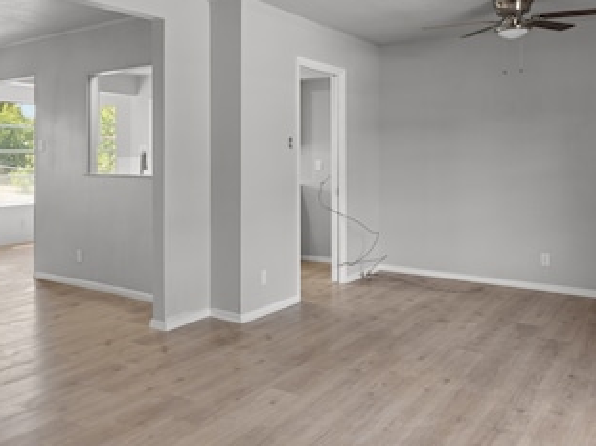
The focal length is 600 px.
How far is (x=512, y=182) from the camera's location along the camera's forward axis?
626cm

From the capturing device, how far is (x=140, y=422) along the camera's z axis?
9.97 ft

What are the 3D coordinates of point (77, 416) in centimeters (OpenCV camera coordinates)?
(-113, 97, 306)

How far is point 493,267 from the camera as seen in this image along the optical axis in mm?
6458

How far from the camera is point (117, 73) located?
18.9 feet

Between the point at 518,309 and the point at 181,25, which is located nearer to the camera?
the point at 181,25

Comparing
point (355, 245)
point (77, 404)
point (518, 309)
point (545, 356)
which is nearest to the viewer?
point (77, 404)

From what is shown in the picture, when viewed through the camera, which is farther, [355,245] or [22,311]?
[355,245]

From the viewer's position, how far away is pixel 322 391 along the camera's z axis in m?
3.54

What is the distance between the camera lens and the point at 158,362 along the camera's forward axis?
3862mm

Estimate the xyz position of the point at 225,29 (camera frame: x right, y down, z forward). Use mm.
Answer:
(-588, -1560, 4647)

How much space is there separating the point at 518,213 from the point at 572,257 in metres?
0.60

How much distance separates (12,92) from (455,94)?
244 inches

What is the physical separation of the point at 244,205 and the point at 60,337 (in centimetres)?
169

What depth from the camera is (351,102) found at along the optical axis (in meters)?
6.27

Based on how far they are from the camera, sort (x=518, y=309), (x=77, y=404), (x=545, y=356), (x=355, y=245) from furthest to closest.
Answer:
1. (x=355, y=245)
2. (x=518, y=309)
3. (x=545, y=356)
4. (x=77, y=404)

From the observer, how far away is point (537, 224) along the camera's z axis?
619 cm

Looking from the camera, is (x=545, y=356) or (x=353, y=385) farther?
(x=545, y=356)

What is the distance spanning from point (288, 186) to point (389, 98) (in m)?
2.17

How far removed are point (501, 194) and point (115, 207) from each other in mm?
3824

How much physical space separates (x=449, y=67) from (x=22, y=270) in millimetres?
5275

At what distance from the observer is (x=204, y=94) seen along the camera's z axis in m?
4.74

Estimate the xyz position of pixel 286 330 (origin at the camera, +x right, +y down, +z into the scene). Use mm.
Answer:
(-109, 791, 4678)
